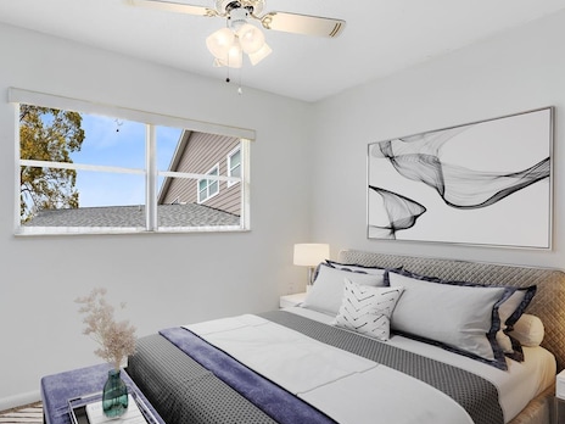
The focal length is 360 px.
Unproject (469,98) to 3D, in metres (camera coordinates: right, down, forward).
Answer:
(1.41, -0.87, 2.92)

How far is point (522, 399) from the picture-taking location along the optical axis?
199 centimetres

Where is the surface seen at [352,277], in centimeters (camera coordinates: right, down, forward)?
(52, 49, 282)

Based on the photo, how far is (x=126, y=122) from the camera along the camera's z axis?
297cm

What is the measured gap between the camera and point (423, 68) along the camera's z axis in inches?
126

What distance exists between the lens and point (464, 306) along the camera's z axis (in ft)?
7.28

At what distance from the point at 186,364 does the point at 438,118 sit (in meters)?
2.65

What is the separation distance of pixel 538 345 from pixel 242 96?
307 cm

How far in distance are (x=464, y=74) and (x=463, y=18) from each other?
20.2 inches

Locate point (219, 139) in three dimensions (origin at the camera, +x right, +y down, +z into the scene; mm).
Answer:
(-642, -729, 3604)

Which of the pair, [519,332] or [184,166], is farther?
[184,166]

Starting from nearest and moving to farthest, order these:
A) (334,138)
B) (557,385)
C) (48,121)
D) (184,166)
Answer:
(557,385) → (48,121) → (184,166) → (334,138)

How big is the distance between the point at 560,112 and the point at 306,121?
90.5 inches

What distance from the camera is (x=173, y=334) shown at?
88.6 inches

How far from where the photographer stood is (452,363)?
200cm

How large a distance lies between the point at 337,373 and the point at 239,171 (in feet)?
7.98

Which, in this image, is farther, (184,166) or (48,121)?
(184,166)

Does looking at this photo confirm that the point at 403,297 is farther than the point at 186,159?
No

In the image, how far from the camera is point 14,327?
2.37m

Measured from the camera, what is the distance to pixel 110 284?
2785 mm

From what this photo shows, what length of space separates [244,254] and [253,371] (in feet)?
6.30

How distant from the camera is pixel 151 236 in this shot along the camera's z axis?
3.04m

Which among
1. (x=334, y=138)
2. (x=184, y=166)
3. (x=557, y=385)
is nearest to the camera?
(x=557, y=385)
